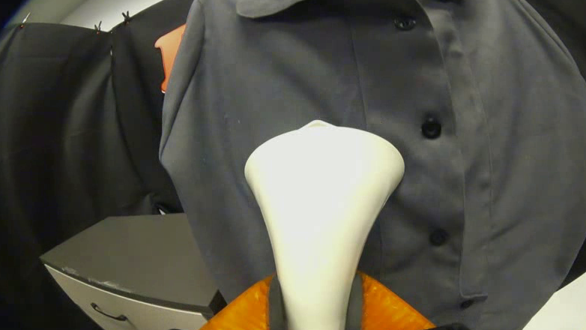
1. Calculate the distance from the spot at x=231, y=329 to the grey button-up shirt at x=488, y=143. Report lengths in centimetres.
22.6cm
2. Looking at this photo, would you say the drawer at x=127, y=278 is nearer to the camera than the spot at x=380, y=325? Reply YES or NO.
NO
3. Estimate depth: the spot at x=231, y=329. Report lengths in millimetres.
76mm
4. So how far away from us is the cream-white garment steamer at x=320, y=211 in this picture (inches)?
4.9in
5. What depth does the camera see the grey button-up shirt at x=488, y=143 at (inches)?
6.1in
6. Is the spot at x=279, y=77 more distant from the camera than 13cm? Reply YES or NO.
YES
